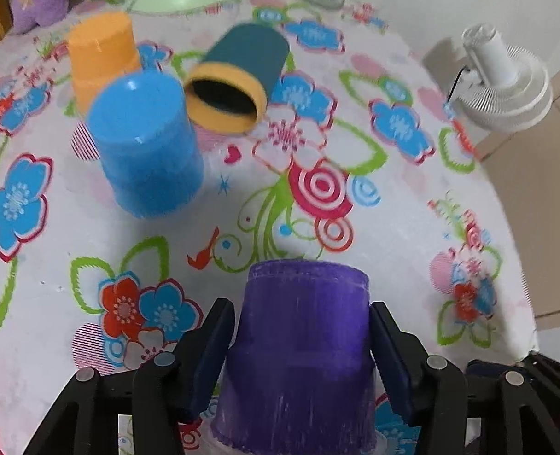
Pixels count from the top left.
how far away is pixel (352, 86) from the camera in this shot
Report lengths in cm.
I'd say 27.6cm.

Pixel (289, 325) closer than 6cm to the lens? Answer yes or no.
no

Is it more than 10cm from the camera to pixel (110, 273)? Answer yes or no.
yes

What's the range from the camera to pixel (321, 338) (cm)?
Pixel (321, 338) sits about 8.8cm away.

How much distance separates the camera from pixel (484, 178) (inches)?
Estimated at 10.8in.

